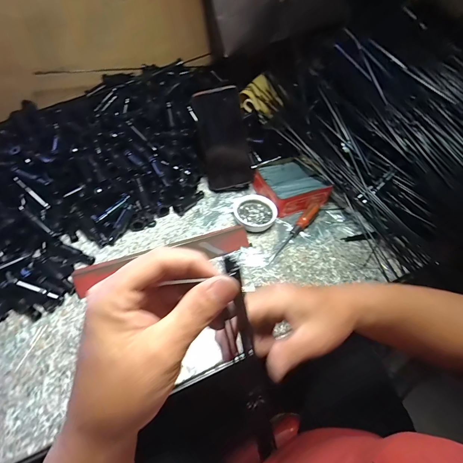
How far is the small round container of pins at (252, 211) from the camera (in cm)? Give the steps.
Edge pixels: (233, 213), (278, 213)
True size across the line of sight ≈ 7.9 cm
Size in the image = 278 − 233 = 45 px
Focal length ≈ 300 px
Depth = focal length × true size ÷ size in the image = 300 × 7.9 ÷ 45 = 52.7 cm
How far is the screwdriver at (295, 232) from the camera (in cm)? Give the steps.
Edge pixels: (316, 203), (270, 264)
True size across the line of sight ≈ 13.0 cm
Size in the image = √((316 − 270)² + (264 − 203)²) = 76 px
Depth = focal length × true size ÷ size in the image = 300 × 13.0 ÷ 76 = 51.3 cm
